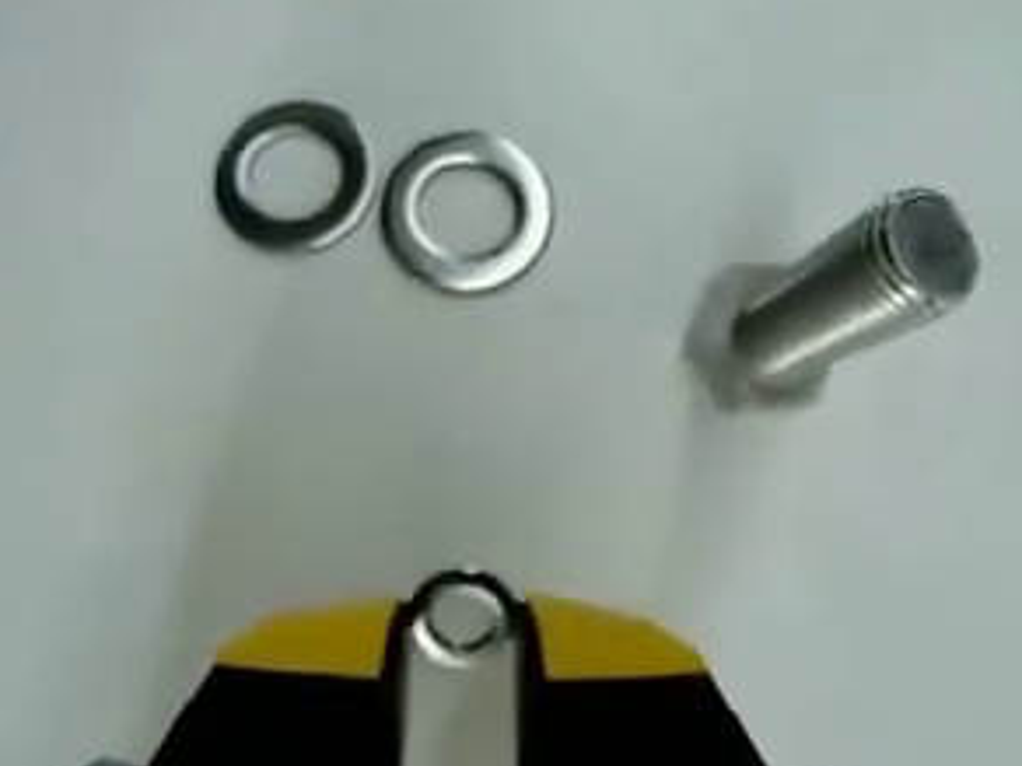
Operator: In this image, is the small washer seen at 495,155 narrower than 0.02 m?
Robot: no
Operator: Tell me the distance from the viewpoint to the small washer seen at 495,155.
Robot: around 0.158 m
